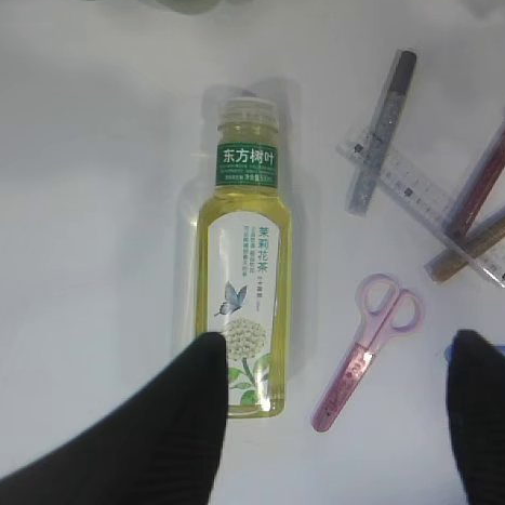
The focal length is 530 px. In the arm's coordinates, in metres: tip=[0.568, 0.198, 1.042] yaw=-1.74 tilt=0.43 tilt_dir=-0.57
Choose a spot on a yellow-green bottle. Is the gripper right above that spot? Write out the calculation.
Yellow-green bottle: at (243, 226)
Spot straight below the gripper: (272, 293)
Error right in the picture ≈ -0.018 m
Error up in the picture ≈ 0.042 m
Picture right, in the arm's axes = (cos(yaw), sin(yaw)) = (cos(-1.74), sin(-1.74)) = (-0.168, -0.986)
Picture up, in the arm's axes = (-sin(yaw), cos(yaw)) = (0.986, -0.168)
Move = error right × picture right + error up × picture up = -0.018 × (-0.168, -0.986) + 0.042 × (0.986, -0.168) = (0.044, 0.011) m
Target = tip + move = (0.568, 0.198) + (0.044, 0.011) = (0.612, 0.209) m
Length of the move = √(0.044² + 0.011²) = 0.045 m
Lined up (within 0.02 m)? 0.045 ≥ 0.02, so no
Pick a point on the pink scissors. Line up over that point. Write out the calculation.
Pink scissors: at (377, 329)
Spot straight below the gripper: (272, 293)
Error right in the picture ≈ 0.084 m
Error up in the picture ≈ -0.032 m
Picture right, in the arm's axes = (cos(yaw), sin(yaw)) = (cos(-1.74), sin(-1.74)) = (-0.168, -0.986)
Picture up, in the arm's axes = (-sin(yaw), cos(yaw)) = (0.986, -0.168)
Move = error right × picture right + error up × picture up = 0.084 × (-0.168, -0.986) + (-0.032) × (0.986, -0.168) = (-0.046, -0.077) m
Target = tip + move = (0.568, 0.198) + (-0.046, -0.077) = (0.522, 0.121) m
Length of the move = √((-0.046)² + (-0.077)²) = 0.090 m
Lined up already (within 0.02 m)? 0.090 ≥ 0.02, so no
